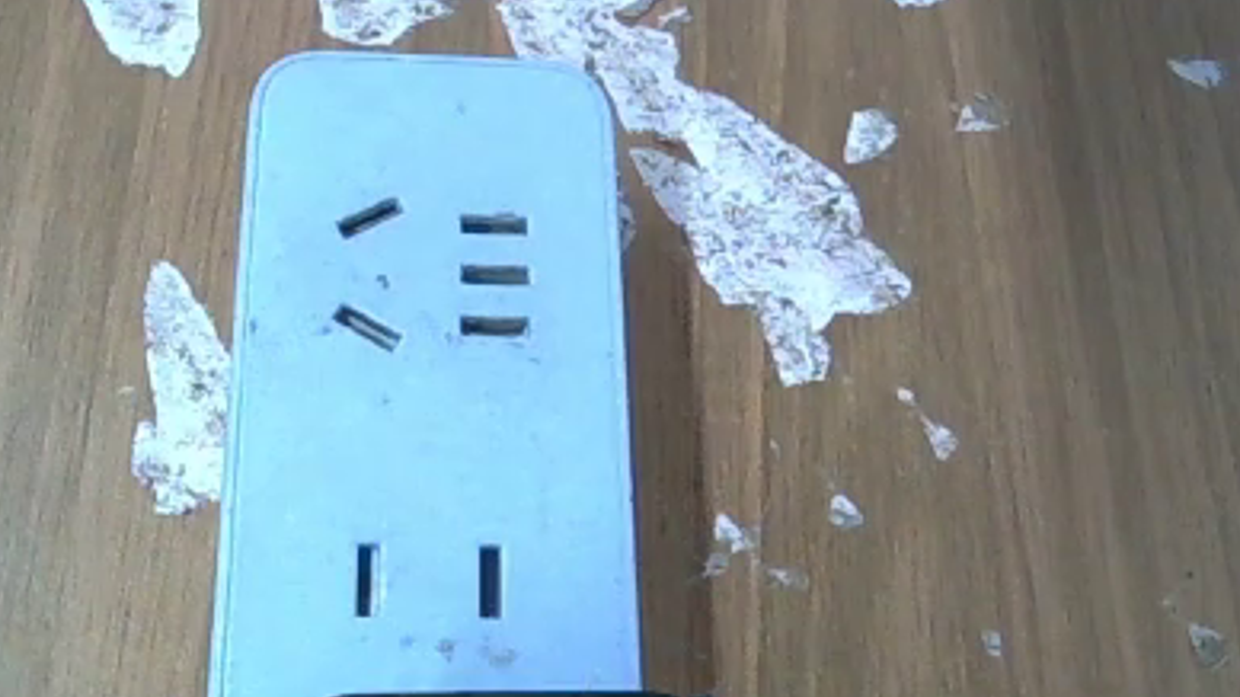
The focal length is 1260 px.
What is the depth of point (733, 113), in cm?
18.5
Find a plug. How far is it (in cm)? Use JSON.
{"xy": [429, 417], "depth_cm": 13.5}
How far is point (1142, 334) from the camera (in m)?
0.179
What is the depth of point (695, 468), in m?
0.165
